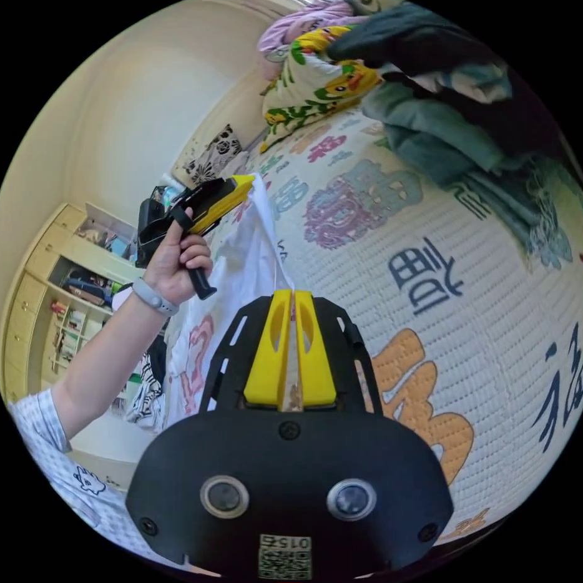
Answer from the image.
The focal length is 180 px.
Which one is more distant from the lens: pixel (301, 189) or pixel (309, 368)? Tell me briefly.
pixel (301, 189)
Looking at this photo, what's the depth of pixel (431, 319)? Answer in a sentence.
It's about 5.1 inches away.
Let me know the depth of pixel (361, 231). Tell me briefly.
Around 8.6 inches.
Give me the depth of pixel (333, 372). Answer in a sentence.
I'd say 2.6 inches.
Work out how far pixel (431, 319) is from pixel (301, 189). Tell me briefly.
roughly 15.0 inches
